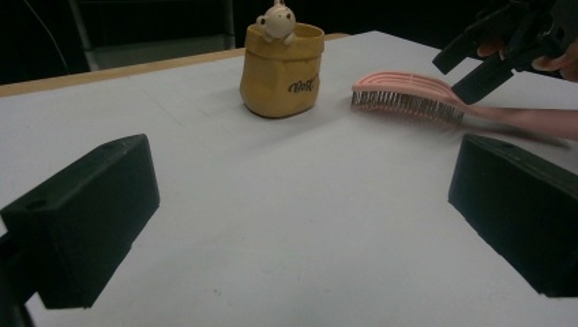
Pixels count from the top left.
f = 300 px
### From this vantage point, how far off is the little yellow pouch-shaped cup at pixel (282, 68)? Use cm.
27.1 cm

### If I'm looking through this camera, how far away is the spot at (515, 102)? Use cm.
38.1 cm

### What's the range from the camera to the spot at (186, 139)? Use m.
0.261 m

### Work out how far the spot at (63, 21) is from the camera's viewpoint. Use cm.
127.7 cm

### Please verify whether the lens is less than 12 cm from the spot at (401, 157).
No

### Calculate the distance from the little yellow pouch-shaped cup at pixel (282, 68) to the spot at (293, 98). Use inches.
1.3 in

